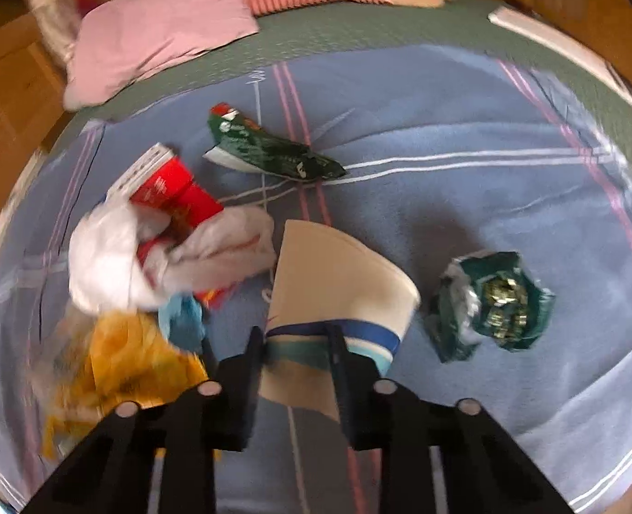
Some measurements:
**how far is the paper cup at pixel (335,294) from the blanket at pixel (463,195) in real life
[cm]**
15.0 centimetres

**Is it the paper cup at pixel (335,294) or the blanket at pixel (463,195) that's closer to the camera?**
the paper cup

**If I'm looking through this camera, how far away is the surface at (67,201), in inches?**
11.5 inches

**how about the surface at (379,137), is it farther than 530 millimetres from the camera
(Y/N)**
N

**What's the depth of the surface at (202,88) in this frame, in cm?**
36.0 centimetres

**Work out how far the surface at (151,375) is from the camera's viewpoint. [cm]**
13.6 centimetres

